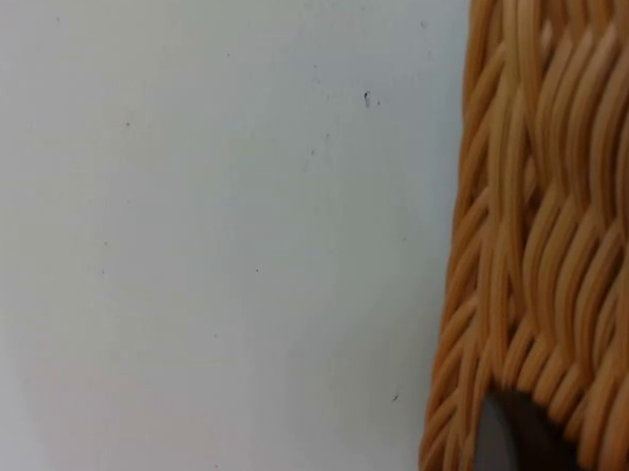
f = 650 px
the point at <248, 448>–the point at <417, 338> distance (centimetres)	8.1
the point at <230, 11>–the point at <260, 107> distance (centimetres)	3.1
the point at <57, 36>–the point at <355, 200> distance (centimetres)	11.2
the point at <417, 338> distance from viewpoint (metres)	0.267
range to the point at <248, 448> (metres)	0.237
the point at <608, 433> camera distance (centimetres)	11.0
